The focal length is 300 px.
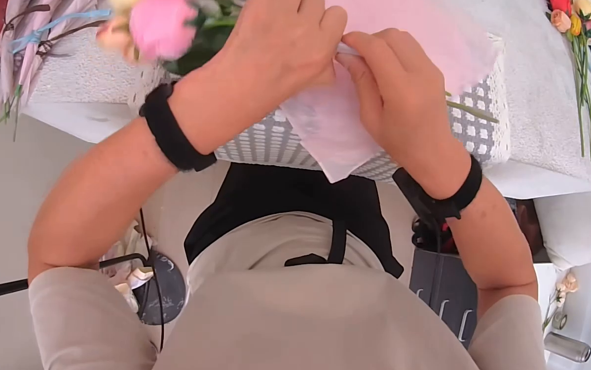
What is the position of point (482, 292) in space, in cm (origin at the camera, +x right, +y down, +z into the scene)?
(25.4, 14.5, 33.5)

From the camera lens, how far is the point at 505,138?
32.5cm

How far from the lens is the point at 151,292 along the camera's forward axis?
115.5 centimetres

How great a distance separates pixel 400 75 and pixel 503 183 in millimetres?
480

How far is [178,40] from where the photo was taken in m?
0.20

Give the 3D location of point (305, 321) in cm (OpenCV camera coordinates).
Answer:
(1.1, 15.0, 31.0)

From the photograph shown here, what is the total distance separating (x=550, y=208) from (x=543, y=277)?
242 mm

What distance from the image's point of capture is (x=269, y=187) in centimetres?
58.9

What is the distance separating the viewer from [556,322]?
0.65 m

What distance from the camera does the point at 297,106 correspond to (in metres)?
0.30

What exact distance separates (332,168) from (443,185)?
0.355 ft

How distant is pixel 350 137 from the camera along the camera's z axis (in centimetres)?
30.2

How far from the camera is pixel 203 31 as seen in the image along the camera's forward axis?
0.23 metres

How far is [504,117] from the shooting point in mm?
328

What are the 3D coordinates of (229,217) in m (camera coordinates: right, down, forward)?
(-0.125, 0.062, 0.569)
